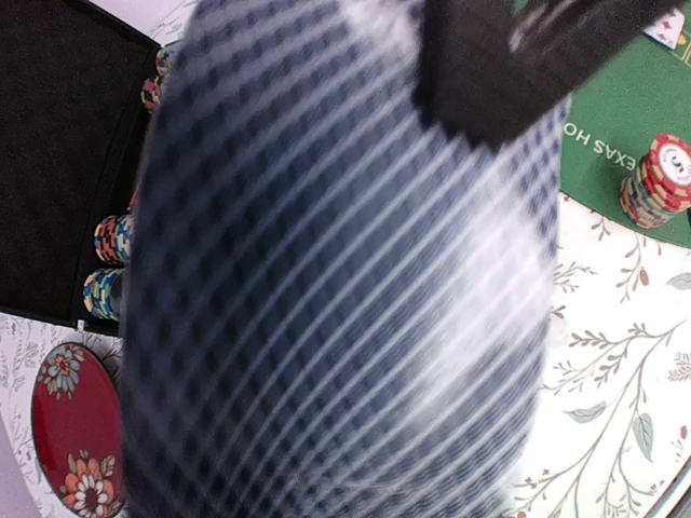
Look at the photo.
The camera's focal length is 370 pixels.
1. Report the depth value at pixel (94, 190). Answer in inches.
10.4 in
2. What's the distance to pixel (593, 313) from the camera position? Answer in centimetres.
18.0 cm
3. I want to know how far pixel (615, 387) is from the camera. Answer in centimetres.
16.4 cm
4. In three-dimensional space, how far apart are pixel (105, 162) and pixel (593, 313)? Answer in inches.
15.3 in
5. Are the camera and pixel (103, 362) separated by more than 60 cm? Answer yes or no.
no
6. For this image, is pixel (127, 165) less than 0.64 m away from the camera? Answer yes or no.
yes
